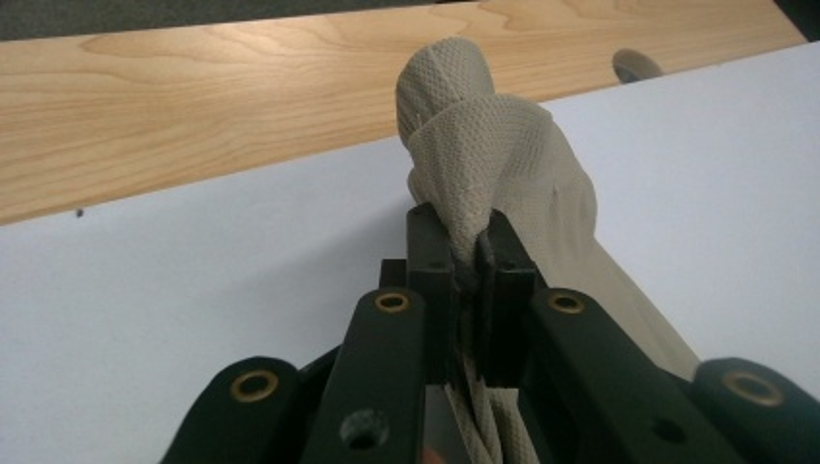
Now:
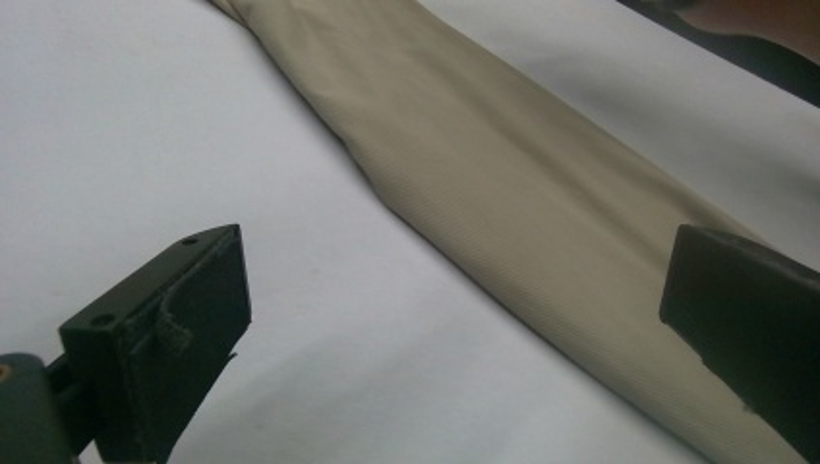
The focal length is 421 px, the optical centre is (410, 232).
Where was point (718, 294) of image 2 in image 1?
on the gripper
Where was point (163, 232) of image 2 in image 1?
out of view
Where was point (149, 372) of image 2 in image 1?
on the gripper
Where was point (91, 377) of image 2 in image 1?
on the gripper
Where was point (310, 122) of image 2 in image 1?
out of view
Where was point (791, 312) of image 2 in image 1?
on the gripper
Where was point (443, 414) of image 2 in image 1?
out of view
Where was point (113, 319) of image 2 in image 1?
on the gripper
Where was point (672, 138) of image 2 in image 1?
out of view
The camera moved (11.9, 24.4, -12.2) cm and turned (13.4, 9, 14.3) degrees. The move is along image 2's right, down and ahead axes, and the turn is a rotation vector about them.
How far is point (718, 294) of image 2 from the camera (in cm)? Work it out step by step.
Match in image 1: it moves with the camera, so can't triangulate
Estimated depth ~ 7.9 cm
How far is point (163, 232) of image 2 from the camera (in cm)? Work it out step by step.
Match in image 1: out of view, so can't triangulate
Estimated depth ~ 14.0 cm
